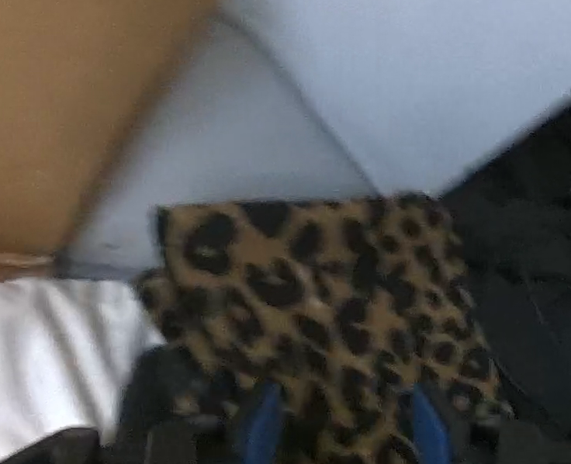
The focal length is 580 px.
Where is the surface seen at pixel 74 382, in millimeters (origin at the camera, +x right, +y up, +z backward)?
(-84, -57, -204)

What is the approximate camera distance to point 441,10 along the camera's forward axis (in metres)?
0.238

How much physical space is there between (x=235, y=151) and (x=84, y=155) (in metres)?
0.080

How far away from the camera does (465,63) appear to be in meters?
0.274

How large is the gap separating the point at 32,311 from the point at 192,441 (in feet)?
0.452

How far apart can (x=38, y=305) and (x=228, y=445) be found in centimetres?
14.0

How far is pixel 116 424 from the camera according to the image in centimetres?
20.5

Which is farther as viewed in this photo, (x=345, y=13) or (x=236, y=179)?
(x=236, y=179)

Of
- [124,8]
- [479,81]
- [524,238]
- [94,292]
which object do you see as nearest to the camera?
[124,8]

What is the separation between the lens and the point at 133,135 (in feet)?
0.827

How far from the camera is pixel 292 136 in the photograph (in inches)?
11.38

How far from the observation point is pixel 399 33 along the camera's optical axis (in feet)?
0.808

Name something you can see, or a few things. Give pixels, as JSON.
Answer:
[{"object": "folded leopard-print garment", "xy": [320, 317]}]

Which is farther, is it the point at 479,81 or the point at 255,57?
the point at 479,81

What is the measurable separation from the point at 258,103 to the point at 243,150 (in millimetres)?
34

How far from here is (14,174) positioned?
0.784ft

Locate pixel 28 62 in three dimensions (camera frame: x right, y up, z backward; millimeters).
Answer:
(-97, 63, -187)

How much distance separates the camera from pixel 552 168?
37.8 cm
